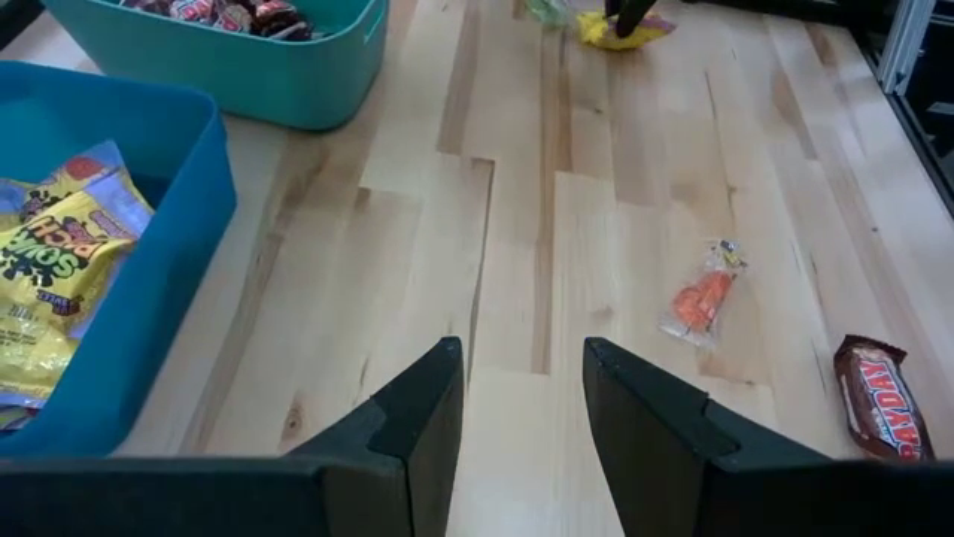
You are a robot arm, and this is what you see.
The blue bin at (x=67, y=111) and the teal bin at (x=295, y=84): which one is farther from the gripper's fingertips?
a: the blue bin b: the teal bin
a
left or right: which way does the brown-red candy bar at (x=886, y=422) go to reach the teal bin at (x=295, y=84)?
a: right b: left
b
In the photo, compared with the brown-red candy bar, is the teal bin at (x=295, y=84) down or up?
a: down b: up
b
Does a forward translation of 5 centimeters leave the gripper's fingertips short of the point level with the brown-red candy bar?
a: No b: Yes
b
